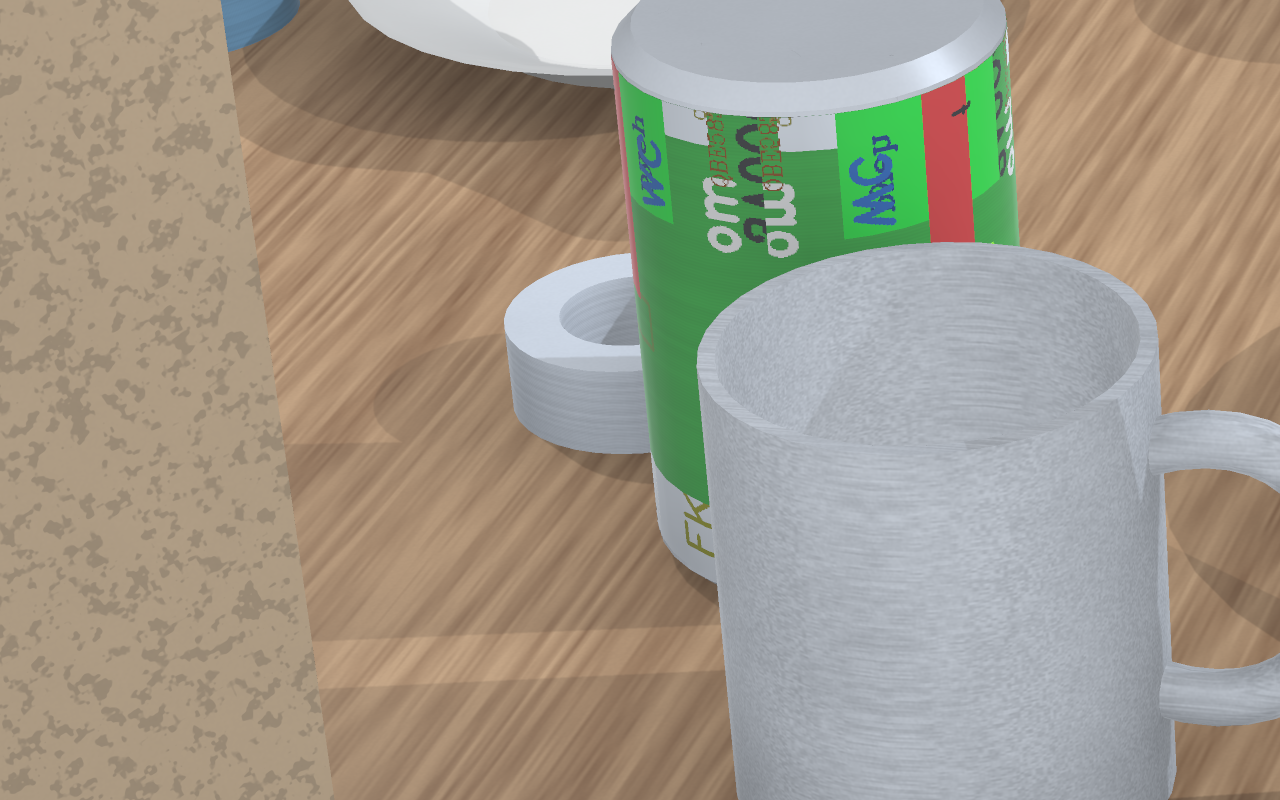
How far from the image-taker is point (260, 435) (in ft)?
2.439

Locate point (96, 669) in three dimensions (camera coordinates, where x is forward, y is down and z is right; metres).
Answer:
(0.747, 0.044, -0.088)

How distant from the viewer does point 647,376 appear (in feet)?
2.897

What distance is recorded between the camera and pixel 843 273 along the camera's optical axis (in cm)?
81.6

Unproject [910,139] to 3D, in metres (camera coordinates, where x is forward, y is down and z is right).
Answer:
(0.834, -0.047, 0.049)

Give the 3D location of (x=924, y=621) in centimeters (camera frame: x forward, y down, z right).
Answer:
(76.5, 3.7, 4.7)

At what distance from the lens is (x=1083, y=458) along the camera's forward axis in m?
0.760

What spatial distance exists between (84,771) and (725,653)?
0.394 ft

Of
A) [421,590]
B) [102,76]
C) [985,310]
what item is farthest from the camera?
[421,590]

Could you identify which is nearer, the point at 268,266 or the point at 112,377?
the point at 112,377

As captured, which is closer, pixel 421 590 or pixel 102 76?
pixel 102 76

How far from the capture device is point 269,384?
0.741 metres

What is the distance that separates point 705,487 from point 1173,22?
28.5cm

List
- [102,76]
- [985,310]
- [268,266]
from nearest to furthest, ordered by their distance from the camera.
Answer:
[102,76], [985,310], [268,266]

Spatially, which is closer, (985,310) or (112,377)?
(112,377)

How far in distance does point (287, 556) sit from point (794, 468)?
0.085 m

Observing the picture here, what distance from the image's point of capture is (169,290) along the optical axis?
72.6cm

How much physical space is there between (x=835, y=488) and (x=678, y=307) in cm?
11.0

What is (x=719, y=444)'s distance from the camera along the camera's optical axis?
77.7 centimetres

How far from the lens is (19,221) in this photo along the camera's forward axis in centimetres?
70.9

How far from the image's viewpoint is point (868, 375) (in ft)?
2.713

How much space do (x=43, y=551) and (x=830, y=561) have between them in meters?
0.131

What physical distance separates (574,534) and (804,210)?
0.108 metres
